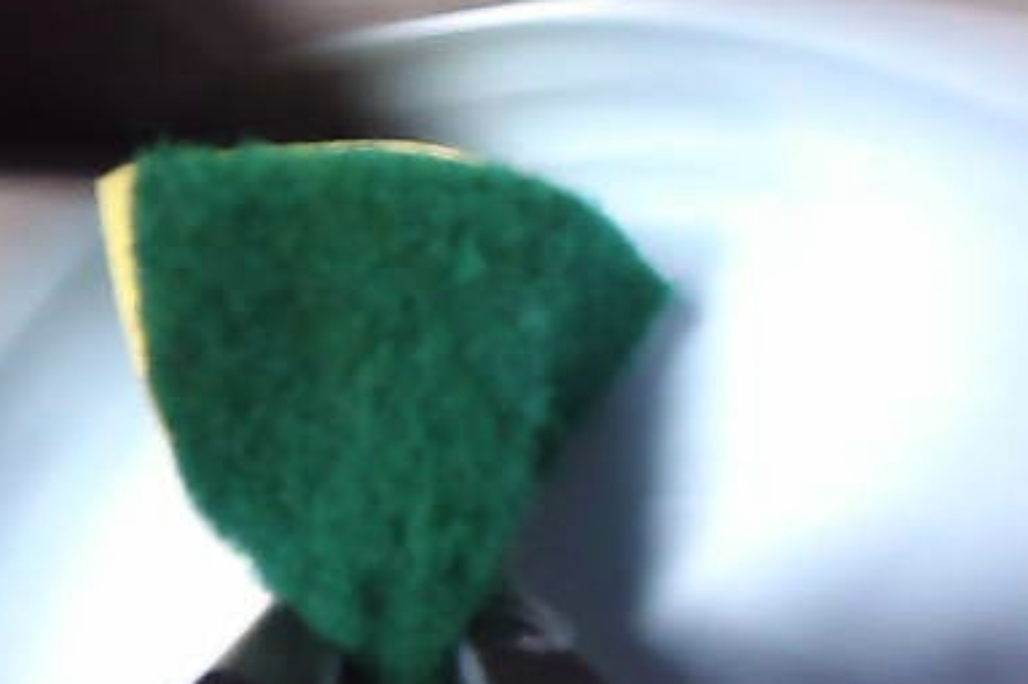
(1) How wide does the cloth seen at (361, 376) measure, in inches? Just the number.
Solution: 2.1
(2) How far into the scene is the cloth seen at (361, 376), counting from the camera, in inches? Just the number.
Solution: 4.7
